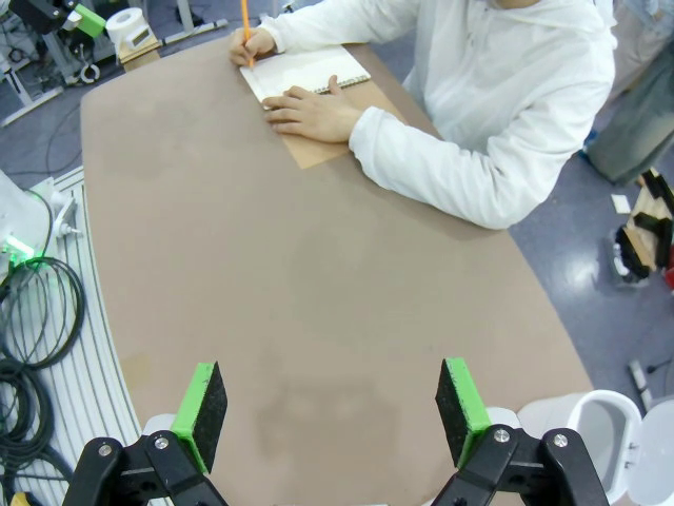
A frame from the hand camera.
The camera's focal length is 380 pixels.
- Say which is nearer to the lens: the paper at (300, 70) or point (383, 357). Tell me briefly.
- Looks like point (383, 357).
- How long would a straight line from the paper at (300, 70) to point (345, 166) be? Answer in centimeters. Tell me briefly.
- Roughly 24.0 cm in a straight line.
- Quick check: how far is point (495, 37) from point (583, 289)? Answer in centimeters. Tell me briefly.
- approx 141.3 cm
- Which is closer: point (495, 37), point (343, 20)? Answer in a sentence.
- The closer one is point (495, 37).
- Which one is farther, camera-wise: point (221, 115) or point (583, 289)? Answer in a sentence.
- It's point (583, 289).
